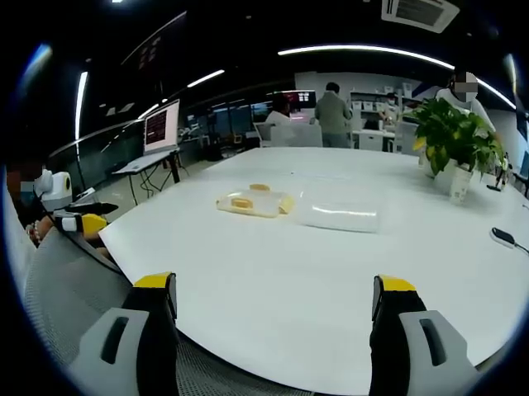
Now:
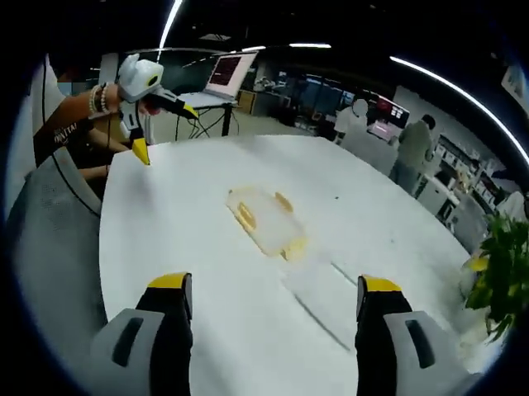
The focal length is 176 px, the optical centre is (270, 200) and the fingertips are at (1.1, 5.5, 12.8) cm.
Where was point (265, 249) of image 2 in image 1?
[268, 214]
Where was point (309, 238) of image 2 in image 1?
[293, 197]
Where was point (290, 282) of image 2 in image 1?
[300, 220]
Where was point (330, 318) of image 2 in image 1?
[346, 221]
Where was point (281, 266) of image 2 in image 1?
[285, 218]
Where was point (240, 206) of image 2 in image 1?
[234, 201]
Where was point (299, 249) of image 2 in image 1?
[292, 204]
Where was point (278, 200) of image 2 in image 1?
[254, 188]
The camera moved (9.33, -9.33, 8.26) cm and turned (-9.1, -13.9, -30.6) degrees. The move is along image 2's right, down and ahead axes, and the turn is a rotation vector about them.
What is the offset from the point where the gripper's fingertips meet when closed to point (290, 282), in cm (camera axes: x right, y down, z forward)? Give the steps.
Match in image 1: (300, 220)
Lens distortion: too large to triangulate
Estimated depth: about 25.4 cm
Right of the camera: about 3.1 cm
Down from the camera: about 12.9 cm
Offset = (right, down, depth) - fingertips = (3.1, 12.9, 25.4) - (1.1, 5.5, 12.8) = (2.0, 7.4, 12.6) cm
Is that point where the fingertips would close? no
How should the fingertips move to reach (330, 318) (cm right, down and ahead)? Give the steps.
Match in image 1: (346, 221)
Lens distortion: too large to triangulate
Estimated depth: about 21.1 cm
Right of the camera: about 9.0 cm
Down from the camera: about 18.0 cm
Offset = (right, down, depth) - fingertips = (9.0, 18.0, 21.1) - (1.1, 5.5, 12.8) = (7.9, 12.5, 8.3) cm
Is that point where the fingertips would close? no
